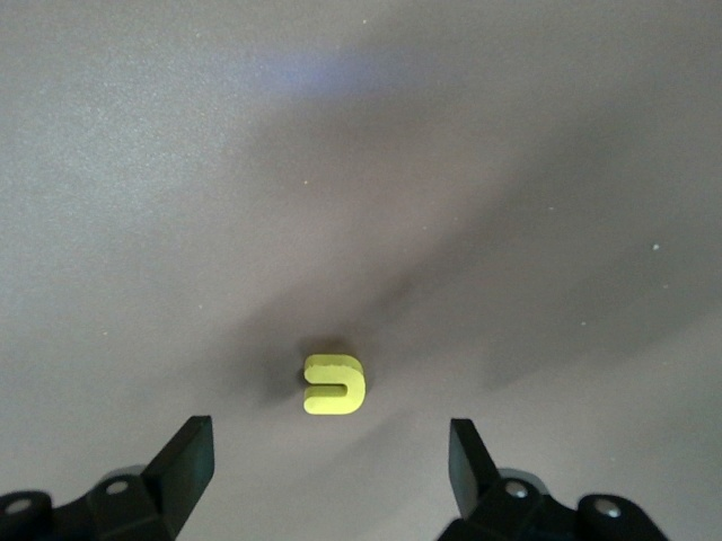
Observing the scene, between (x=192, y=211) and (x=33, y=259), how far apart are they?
0.06 metres

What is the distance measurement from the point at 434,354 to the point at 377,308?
0.03 metres

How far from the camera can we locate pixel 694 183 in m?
0.16

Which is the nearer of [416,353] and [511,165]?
[511,165]

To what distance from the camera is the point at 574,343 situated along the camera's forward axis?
0.600ft

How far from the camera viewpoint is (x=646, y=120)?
0.15 m

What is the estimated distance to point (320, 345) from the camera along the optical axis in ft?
0.58

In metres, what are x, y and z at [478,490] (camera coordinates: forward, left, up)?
(0.114, -0.030, -0.058)

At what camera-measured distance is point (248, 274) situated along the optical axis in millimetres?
164

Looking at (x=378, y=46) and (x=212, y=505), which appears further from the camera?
(x=212, y=505)

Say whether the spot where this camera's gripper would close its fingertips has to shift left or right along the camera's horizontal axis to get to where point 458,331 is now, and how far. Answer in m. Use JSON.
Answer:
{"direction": "right", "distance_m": 0.049}

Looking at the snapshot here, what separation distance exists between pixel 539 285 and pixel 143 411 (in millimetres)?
171

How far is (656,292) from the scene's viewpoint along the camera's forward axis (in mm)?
177

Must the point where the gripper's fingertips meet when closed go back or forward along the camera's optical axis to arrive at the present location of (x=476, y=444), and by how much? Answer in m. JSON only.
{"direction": "back", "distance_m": 0.035}

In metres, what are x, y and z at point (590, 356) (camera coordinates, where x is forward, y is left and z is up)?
(0.186, -0.097, -0.036)

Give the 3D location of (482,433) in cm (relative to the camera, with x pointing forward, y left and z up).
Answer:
(19.6, -5.3, -7.3)

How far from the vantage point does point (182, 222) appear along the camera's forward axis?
156mm

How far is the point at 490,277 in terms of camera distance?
0.559ft

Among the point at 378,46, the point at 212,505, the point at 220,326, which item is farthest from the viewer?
the point at 212,505

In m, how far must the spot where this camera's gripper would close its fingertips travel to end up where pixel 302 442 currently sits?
0.04

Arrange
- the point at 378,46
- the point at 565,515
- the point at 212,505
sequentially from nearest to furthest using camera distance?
1. the point at 565,515
2. the point at 378,46
3. the point at 212,505

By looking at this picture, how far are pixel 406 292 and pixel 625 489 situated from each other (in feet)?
0.51

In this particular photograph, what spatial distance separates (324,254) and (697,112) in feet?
0.47

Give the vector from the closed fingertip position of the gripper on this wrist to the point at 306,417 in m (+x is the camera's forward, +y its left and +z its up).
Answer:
(0.023, 0.014, -0.003)

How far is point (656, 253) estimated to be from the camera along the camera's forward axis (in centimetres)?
17.2

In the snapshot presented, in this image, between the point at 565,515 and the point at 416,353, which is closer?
the point at 565,515

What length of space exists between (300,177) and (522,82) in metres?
0.08
